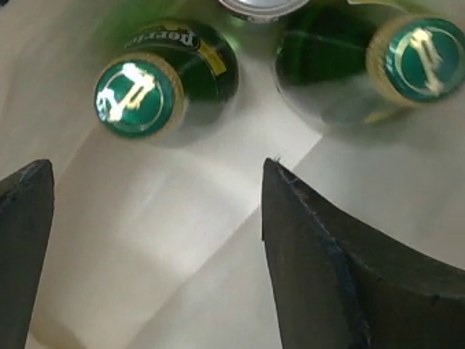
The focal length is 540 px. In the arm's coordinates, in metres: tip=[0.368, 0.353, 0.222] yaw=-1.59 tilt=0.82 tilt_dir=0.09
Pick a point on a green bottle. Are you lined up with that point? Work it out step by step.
Green bottle: at (173, 77)
Where the gripper would land if it went straight down: (204, 115)
Offset right in the picture ≈ 0.002 m
Offset up in the picture ≈ 0.026 m
Picture right, in the arm's axes = (cos(yaw), sin(yaw)) = (cos(-1.59), sin(-1.59)) = (-0.019, -1.000)
Picture up, in the arm's axes = (-sin(yaw), cos(yaw)) = (1.000, -0.019)
Move = offset right × picture right + offset up × picture up = 0.002 × (-0.019, -1.000) + 0.026 × (1.000, -0.019) = (0.026, -0.002) m
Goal = tip + move = (0.368, 0.353) + (0.026, -0.002) = (0.394, 0.351) m
Length of the move = √(0.026² + (-0.002)²) = 0.026 m
Lined up (within 0.02 m)? 0.026 ≥ 0.02, so no
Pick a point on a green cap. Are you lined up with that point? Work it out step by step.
Green cap: at (140, 95)
Where the gripper would land if it went straight down: (204, 115)
Offset right in the picture ≈ -0.007 m
Offset up in the picture ≈ 0.021 m
Picture right, in the arm's axes = (cos(yaw), sin(yaw)) = (cos(-1.59), sin(-1.59)) = (-0.019, -1.000)
Picture up, in the arm's axes = (-sin(yaw), cos(yaw)) = (1.000, -0.019)
Move = offset right × picture right + offset up × picture up = -0.007 × (-0.019, -1.000) + 0.021 × (1.000, -0.019) = (0.021, 0.007) m
Goal = tip + move = (0.368, 0.353) + (0.021, 0.007) = (0.389, 0.360) m
Length of the move = √(0.021² + 0.007²) = 0.022 m
Lined up (within 0.02 m)? 0.022 ≥ 0.02, so no
